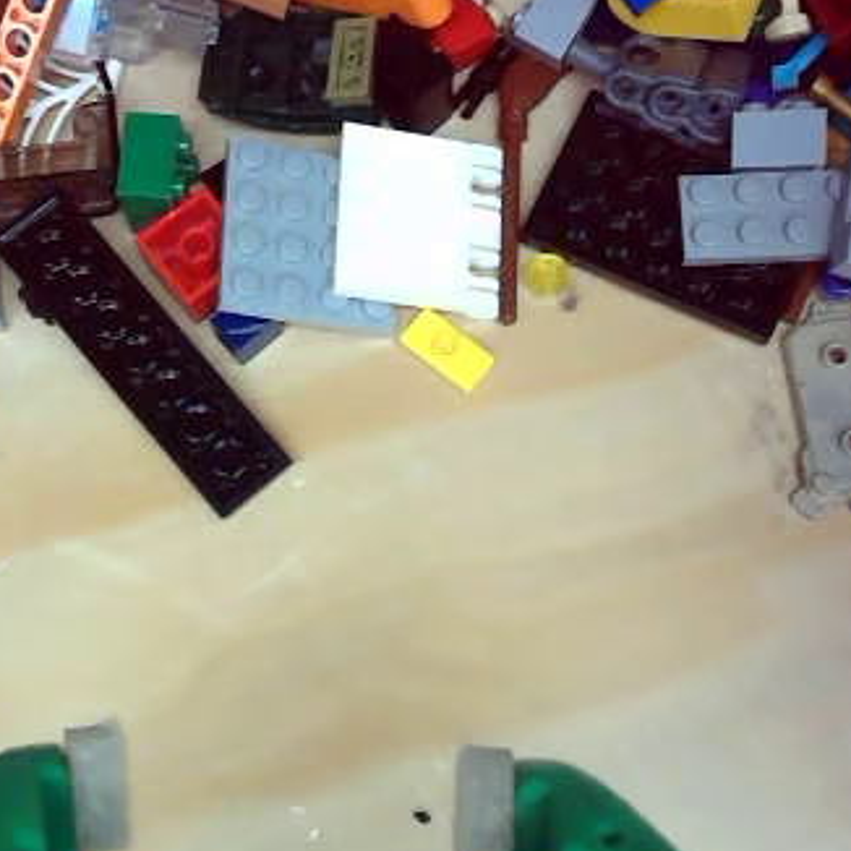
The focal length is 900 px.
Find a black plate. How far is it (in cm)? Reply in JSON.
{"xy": [144, 356], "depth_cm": 19.8}
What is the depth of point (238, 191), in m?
0.20
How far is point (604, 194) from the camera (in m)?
0.20
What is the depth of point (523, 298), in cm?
20.7
